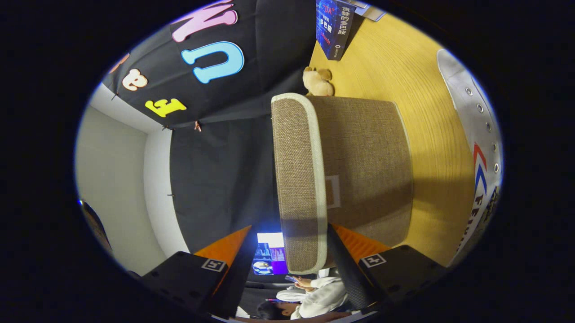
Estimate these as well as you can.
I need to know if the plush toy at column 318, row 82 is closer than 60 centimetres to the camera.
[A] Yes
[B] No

[A] Yes

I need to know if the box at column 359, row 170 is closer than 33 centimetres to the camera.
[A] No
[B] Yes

[B] Yes

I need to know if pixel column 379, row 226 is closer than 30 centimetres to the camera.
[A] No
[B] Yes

[B] Yes

